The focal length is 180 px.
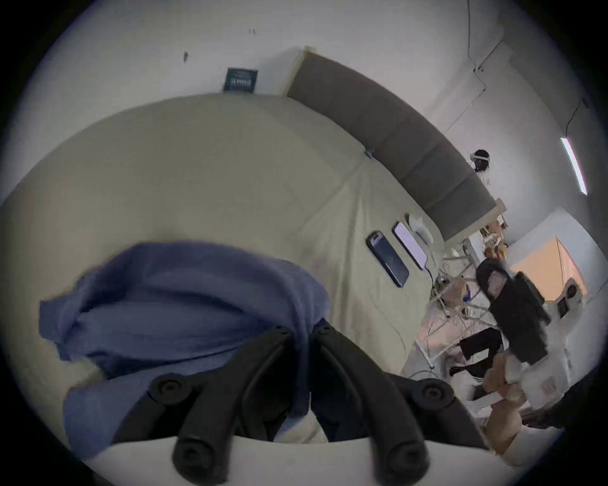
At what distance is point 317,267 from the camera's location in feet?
1.04

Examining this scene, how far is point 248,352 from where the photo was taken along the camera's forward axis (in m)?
0.07

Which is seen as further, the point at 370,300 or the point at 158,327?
the point at 370,300

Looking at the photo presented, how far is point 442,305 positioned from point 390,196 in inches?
66.23

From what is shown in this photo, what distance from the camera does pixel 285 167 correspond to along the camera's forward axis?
41.1cm

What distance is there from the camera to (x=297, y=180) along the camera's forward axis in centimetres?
40.5

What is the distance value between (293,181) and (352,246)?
0.20 metres

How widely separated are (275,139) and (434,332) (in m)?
1.94

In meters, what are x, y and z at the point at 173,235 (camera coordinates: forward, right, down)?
(0.228, -0.201, -0.012)

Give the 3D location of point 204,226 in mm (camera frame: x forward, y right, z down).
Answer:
(258, -161, -27)

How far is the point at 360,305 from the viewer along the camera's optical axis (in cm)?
31.7

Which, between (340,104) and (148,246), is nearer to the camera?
(148,246)

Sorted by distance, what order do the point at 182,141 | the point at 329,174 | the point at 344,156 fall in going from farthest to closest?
1. the point at 344,156
2. the point at 329,174
3. the point at 182,141

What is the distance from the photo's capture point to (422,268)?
1.557 feet

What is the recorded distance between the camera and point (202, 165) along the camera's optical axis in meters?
0.31

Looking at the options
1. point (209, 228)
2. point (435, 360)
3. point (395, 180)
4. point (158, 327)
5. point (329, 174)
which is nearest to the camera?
point (158, 327)

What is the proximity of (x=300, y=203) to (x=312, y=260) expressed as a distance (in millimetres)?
129

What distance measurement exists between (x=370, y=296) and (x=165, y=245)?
1.185 feet

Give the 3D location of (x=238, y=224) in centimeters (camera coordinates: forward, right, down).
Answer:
(28.8, -11.1, -3.3)

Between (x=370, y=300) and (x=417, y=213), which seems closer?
(x=370, y=300)

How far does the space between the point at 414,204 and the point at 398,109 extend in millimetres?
386

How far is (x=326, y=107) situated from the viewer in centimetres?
67.3

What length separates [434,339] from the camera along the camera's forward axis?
4.130ft
